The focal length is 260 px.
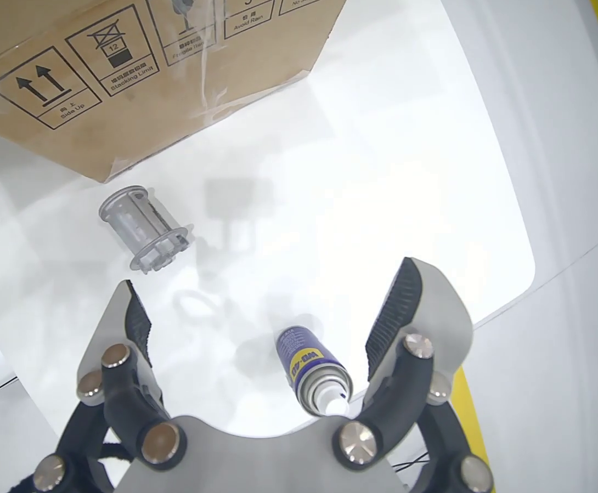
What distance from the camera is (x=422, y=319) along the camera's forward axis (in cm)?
8.4

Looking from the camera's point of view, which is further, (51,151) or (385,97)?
(385,97)

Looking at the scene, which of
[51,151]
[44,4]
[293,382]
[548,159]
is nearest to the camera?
[44,4]

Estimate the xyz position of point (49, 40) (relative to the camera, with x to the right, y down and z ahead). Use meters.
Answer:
(-0.101, -0.085, 0.091)

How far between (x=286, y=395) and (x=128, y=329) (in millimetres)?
248

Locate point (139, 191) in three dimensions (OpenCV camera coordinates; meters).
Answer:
(-0.139, -0.046, 0.216)

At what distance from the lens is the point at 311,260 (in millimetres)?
288

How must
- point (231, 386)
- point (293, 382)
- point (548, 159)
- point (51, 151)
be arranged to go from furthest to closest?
point (548, 159)
point (231, 386)
point (293, 382)
point (51, 151)

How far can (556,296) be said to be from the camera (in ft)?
4.123

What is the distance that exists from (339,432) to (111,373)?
0.210 feet

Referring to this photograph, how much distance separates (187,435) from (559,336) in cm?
180.8

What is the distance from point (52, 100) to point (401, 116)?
0.311 m

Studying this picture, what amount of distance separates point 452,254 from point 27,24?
389 mm

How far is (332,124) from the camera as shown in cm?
28.6

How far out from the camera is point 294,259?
0.284 meters

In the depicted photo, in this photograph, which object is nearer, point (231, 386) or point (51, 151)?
point (51, 151)

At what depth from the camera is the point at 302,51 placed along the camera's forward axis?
21.9cm

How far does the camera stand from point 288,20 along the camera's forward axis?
0.555 feet

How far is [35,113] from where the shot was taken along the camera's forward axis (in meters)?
0.119

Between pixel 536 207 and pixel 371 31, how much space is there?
4.360ft

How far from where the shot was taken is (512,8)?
1.155 metres

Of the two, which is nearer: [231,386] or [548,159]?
[231,386]

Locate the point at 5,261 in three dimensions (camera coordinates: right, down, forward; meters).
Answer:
(-0.281, 0.014, 0.215)
